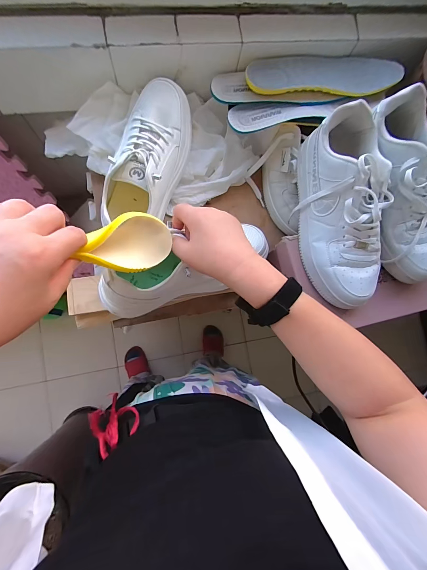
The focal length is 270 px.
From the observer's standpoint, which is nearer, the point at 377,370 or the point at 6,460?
the point at 377,370

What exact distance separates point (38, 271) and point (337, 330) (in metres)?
0.29

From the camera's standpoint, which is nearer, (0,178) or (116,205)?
(116,205)

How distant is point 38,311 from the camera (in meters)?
0.22

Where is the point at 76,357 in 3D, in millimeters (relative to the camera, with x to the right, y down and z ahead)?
(-604, 317, 1200)

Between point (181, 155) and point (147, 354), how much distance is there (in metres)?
0.99

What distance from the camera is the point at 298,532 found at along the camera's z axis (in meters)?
0.17

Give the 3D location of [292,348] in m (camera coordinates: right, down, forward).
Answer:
(0.090, 0.073, 0.312)

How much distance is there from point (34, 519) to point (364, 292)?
0.49m

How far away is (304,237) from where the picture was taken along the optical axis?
427 mm

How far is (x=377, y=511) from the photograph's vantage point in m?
0.19

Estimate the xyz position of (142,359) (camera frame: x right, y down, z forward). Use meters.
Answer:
(-0.322, 0.334, 1.229)

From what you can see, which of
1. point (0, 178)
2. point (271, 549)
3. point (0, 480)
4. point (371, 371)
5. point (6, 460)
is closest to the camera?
point (271, 549)

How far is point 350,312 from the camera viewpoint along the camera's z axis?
0.44m

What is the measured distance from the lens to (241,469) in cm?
21.3

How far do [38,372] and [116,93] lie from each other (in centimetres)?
113.9

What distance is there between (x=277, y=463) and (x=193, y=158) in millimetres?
484

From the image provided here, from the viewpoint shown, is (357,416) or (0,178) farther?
(0,178)

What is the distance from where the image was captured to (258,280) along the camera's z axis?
0.982 ft

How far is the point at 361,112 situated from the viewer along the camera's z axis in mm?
356

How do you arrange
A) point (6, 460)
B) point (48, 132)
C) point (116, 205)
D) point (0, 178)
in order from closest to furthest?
point (116, 205), point (48, 132), point (0, 178), point (6, 460)

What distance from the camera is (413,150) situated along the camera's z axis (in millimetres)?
361

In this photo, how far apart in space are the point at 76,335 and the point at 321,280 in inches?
44.00
